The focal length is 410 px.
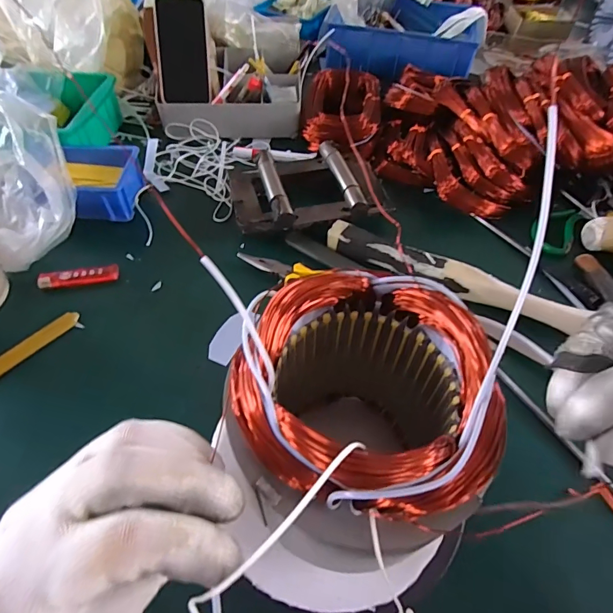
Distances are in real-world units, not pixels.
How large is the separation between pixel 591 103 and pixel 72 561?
0.766m

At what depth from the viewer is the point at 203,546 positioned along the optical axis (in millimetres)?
148

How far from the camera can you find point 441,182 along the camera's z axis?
556 millimetres

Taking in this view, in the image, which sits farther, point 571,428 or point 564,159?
point 564,159

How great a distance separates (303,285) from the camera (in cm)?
22.9

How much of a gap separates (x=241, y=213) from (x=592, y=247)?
448mm

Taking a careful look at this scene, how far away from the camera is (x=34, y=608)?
0.141 meters

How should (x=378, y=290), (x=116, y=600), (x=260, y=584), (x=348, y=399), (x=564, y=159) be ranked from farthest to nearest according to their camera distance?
(x=564, y=159), (x=348, y=399), (x=260, y=584), (x=378, y=290), (x=116, y=600)

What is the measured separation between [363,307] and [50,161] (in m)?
0.418

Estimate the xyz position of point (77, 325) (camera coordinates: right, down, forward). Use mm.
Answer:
(-247, 20, 440)

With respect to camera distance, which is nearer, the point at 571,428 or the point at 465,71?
the point at 571,428

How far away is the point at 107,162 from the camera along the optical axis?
1.941 ft

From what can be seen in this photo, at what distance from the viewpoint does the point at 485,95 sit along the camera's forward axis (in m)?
0.635

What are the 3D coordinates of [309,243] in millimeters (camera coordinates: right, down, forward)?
(4, -80, 514)

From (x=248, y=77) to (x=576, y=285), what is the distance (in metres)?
0.528

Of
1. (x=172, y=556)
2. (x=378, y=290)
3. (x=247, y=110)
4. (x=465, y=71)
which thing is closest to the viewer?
(x=172, y=556)

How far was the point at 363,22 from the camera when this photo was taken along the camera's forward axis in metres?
0.812

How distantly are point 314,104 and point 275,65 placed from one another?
0.096m

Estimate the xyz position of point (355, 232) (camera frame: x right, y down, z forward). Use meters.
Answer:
(0.059, -0.090, 0.494)

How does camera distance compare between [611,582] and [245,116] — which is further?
[245,116]

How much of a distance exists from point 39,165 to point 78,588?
1.499ft

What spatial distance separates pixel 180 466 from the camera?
0.158 m

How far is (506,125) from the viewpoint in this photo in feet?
2.041
